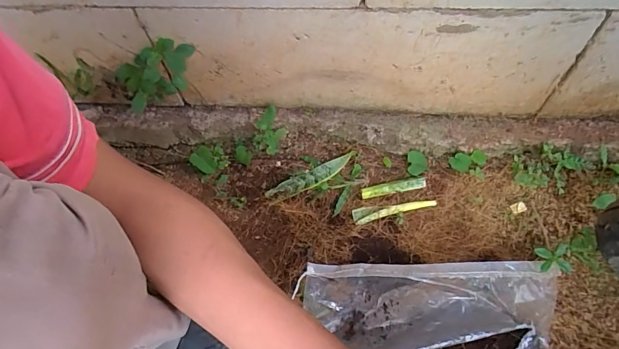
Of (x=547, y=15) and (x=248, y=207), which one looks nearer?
(x=547, y=15)

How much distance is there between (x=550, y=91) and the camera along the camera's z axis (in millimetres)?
537

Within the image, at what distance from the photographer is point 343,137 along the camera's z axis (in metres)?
0.637

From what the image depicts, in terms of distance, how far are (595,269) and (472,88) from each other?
314 mm

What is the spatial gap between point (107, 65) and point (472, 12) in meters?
0.563

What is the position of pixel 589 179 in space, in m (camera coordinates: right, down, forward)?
(0.434, 0.008, 0.561)

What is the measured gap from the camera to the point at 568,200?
56.2 centimetres

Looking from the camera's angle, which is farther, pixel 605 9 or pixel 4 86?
pixel 605 9

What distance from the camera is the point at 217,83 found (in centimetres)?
61.3

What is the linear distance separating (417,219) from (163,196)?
40.3 cm

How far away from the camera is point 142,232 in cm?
29.6

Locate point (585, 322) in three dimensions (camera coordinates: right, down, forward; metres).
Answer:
(0.378, 0.203, 0.496)

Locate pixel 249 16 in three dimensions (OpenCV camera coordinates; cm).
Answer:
(-8.0, -21.2, 49.1)

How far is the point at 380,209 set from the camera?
0.583 meters

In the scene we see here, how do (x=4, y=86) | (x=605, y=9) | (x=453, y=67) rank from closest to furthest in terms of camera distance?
(x=4, y=86), (x=605, y=9), (x=453, y=67)

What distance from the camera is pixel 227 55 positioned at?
0.557m

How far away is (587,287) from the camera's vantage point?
513 millimetres

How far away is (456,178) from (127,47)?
0.569 m

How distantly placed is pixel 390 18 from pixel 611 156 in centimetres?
41.9

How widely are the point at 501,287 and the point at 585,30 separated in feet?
1.124

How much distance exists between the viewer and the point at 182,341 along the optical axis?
46.7 cm

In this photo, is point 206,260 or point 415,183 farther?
point 415,183

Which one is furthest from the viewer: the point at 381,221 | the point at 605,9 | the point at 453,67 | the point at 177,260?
the point at 381,221
